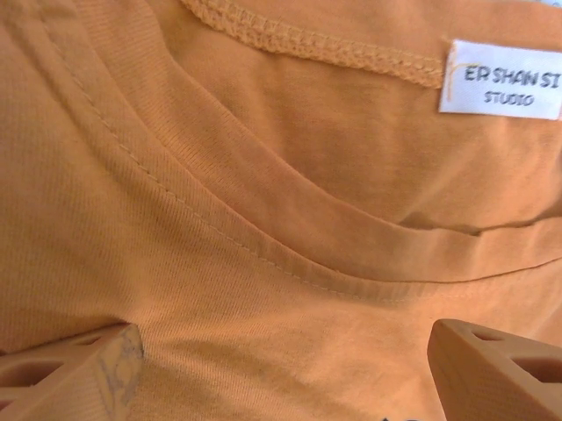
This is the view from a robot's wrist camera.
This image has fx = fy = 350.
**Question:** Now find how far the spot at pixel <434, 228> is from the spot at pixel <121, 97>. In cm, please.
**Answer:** Looks like 11.3 cm.

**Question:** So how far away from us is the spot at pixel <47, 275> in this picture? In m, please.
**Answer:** Close to 0.076 m.

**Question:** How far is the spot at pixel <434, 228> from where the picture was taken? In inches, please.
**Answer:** Roughly 5.1 in.

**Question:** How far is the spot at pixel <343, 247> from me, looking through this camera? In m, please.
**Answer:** That's 0.117 m.

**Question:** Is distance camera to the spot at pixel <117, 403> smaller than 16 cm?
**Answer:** yes

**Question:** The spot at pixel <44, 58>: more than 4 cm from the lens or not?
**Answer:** yes

